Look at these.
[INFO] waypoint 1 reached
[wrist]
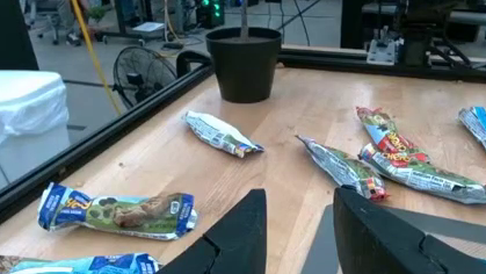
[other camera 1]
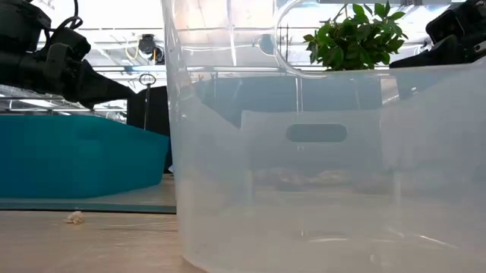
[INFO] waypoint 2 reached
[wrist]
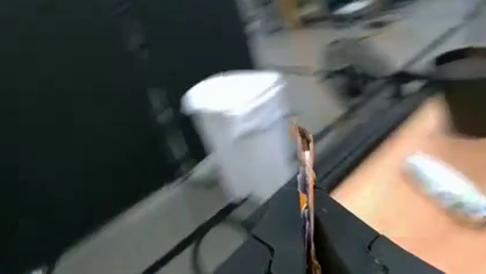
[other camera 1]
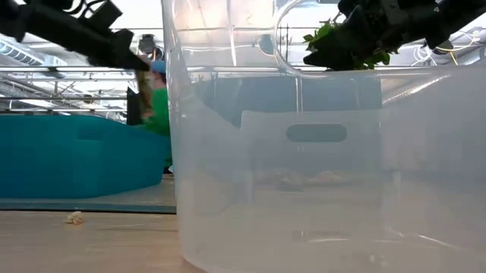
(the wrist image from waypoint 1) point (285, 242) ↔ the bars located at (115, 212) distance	14.6 cm.
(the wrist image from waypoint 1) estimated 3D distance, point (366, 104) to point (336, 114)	6.3 cm.
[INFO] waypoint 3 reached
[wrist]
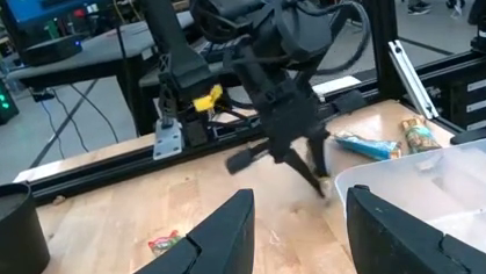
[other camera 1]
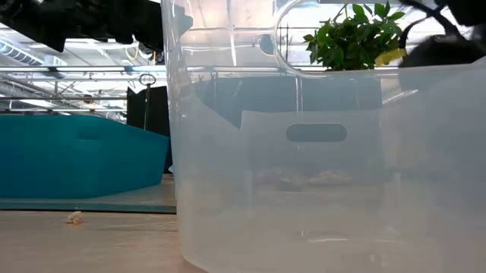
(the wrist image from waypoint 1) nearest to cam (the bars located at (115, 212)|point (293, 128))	The bars located at (115, 212).
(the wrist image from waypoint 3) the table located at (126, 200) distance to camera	59.0 cm.
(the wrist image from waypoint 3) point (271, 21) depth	38.8 cm.
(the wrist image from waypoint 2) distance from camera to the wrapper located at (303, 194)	9.9 cm.
